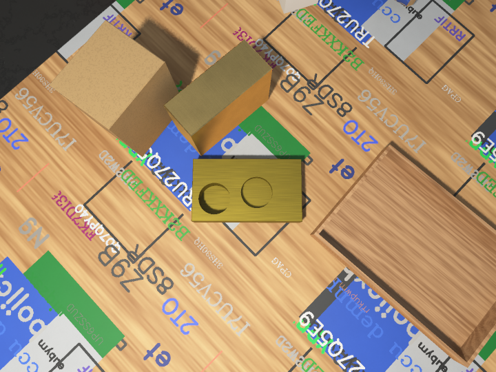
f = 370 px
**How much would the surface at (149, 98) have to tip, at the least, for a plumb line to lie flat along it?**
0°

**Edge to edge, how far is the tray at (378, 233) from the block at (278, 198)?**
1.6 cm

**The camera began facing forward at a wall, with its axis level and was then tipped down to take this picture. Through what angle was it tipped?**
81°

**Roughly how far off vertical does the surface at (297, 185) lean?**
90°

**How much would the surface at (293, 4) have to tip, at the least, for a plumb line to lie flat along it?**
0°

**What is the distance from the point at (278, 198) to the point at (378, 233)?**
10.8 cm

